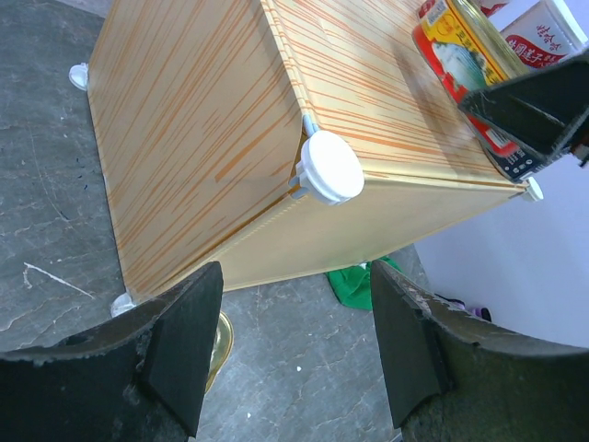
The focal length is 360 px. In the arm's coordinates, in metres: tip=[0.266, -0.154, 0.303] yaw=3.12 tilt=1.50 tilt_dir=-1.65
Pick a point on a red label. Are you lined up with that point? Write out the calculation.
Red label: at (530, 54)
Going straight down, the gripper lands at: (97, 378)
Error right in the picture ≈ 0.230 m
Error up in the picture ≈ 0.279 m
Picture right, in the arm's axes = (cos(yaw), sin(yaw)) = (cos(3.12), sin(3.12)) = (-1.000, 0.022)
Picture up, in the arm's axes = (-sin(yaw), cos(yaw)) = (-0.022, -1.000)
Move = error right × picture right + error up × picture up = 0.230 × (-1.000, 0.022) + 0.279 × (-0.022, -1.000) = (-0.236, -0.274) m
Target = tip + move = (0.266, -0.154) + (-0.236, -0.274) = (0.030, -0.428) m
Length of the move = √((-0.236)² + (-0.274)²) = 0.362 m
Lined up (within 0.02 m)? 0.362 ≥ 0.02, so no
